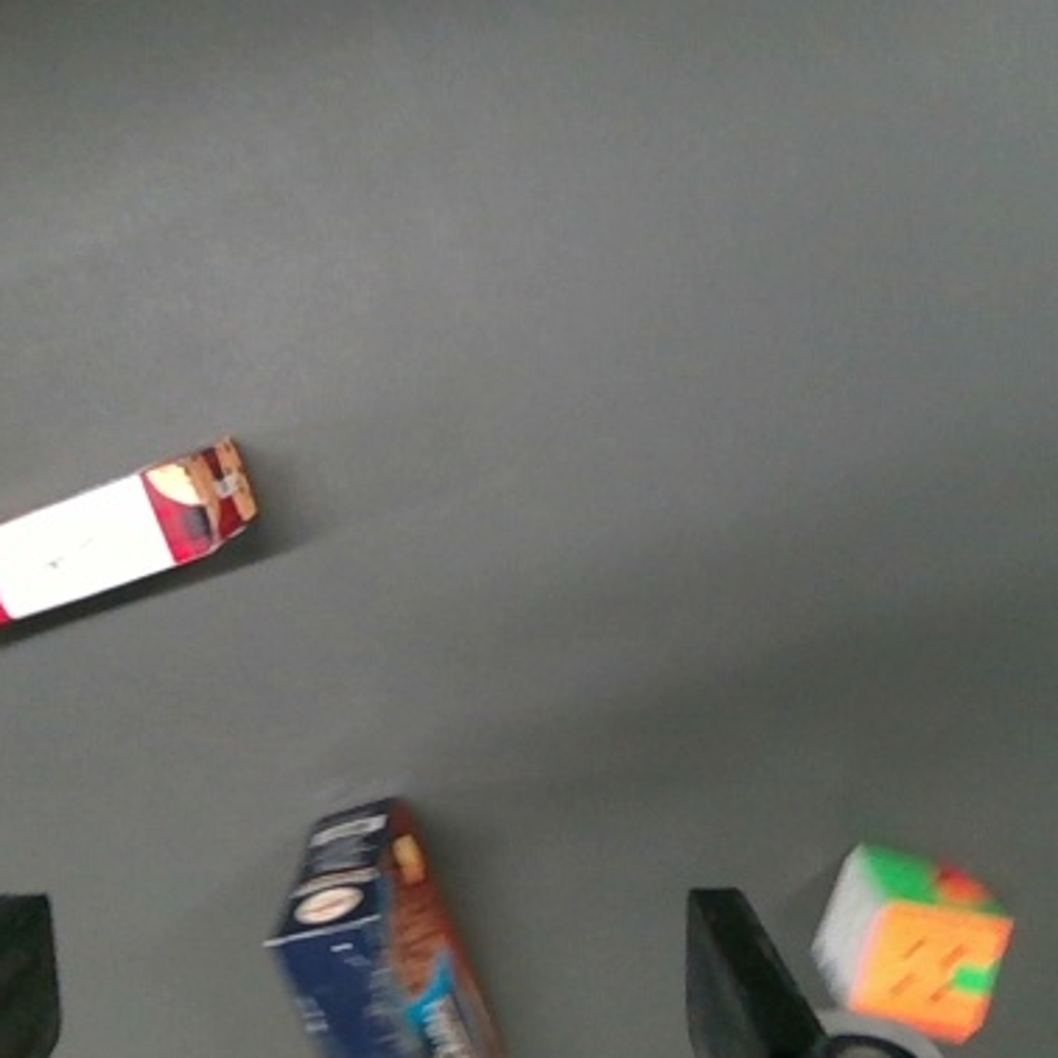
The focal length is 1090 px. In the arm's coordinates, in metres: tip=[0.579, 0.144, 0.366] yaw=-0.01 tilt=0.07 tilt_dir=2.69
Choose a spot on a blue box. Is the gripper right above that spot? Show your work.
Blue box: at (396, 995)
Where the gripper would land: (463, 556)
Gap right in the image ≈ -0.024 m
Gap up in the image ≈ -0.162 m
Image right, in the arm's axes = (cos(yaw), sin(yaw)) = (cos(-0.01), sin(-0.01)) = (1.000, -0.010)
Image up, in the arm's axes = (-sin(yaw), cos(yaw)) = (0.010, 1.000)
Move = gap right · image right + gap up · image up = -0.024 · (1.000, -0.010) + (-0.162) · (0.010, 1.000) = (-0.026, -0.162) m
Goal = tip + move = (0.579, 0.144) + (-0.026, -0.162) = (0.553, -0.018) m
Distance to move = √((-0.026)² + (-0.162)²) = 0.164 m
Lined up (within 0.02 m)? 0.164 ≥ 0.02, so no
